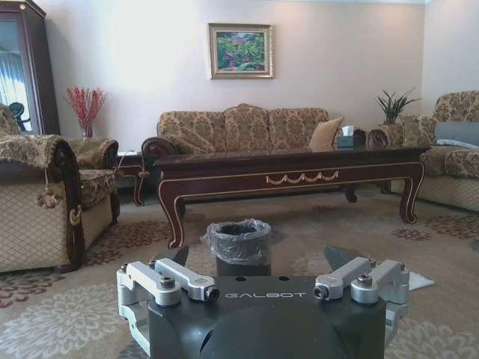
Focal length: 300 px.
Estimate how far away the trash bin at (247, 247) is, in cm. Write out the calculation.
Real span ~ 22.7 cm
Opposite edges: (209, 247), (269, 247)
Span in pixels = 269 - 209 = 60 px
Distance = focal length * real span / span in pixels = 300 * 22.7 / 60 = 113.5 cm
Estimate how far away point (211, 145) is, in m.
3.100
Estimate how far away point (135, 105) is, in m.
3.549
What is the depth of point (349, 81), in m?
3.976
